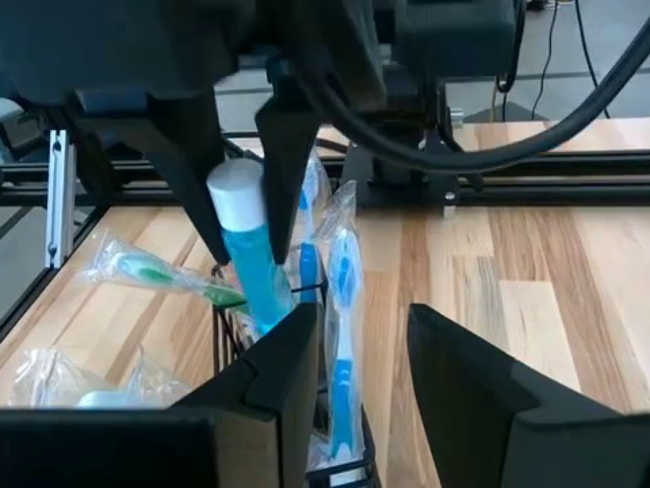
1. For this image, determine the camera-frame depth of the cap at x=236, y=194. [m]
0.162 m
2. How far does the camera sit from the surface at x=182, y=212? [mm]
526 mm
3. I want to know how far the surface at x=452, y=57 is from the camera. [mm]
121 mm
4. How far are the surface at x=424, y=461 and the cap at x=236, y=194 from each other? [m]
0.225 m
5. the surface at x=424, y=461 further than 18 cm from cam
yes
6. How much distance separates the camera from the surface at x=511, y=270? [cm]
39.7 cm
